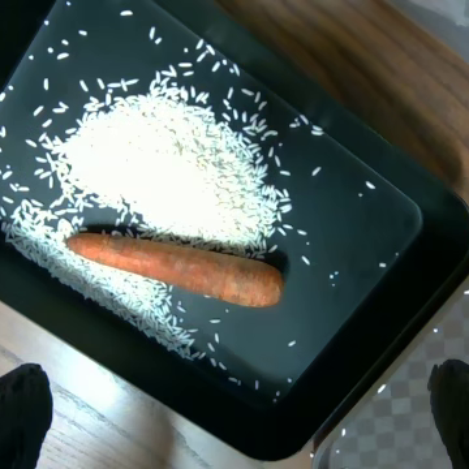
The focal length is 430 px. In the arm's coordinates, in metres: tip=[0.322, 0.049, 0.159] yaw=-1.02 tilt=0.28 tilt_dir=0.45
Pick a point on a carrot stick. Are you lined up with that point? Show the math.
Carrot stick: pixel (239, 280)
Where the gripper would land: (228, 242)
Gap right in the picture ≈ 0.007 m
Gap up in the picture ≈ -0.018 m
Picture right, in the arm's axes = (cos(yaw), sin(yaw)) = (cos(-1.02), sin(-1.02)) = (0.523, -0.852)
Picture up, in the arm's axes = (-sin(yaw), cos(yaw)) = (0.852, 0.523)
Move = gap right × picture right + gap up × picture up = 0.007 × (0.523, -0.852) + (-0.018) × (0.852, 0.523) = (-0.012, -0.015) m
New position = tip + move = (0.322, 0.049) + (-0.012, -0.015) = (0.310, 0.034) m
Distance to move = √((-0.012)² + (-0.015)²) = 0.019 m
Lined up (within 0.02 m)? 0.019 < 0.02, so yes
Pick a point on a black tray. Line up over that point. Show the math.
Black tray: pixel (360, 318)
Where the gripper would land: (228, 242)
Gap right in the picture ≈ 0.083 m
Gap up in the picture ≈ -0.047 m
Picture right, in the arm's axes = (cos(yaw), sin(yaw)) = (cos(-1.02), sin(-1.02)) = (0.523, -0.852)
Picture up, in the arm's axes = (-sin(yaw), cos(yaw)) = (0.852, 0.523)
Move = gap right × picture right + gap up × picture up = 0.083 × (0.523, -0.852) + (-0.047) × (0.852, 0.523) = (0.003, -0.095) m
New position = tip + move = (0.322, 0.049) + (0.003, -0.095) = (0.325, -0.046) m
Distance to move = √(0.003² + (-0.095)²) = 0.095 m
Lined up before moving (within 0.02 m)? 0.095 ≥ 0.02, so no
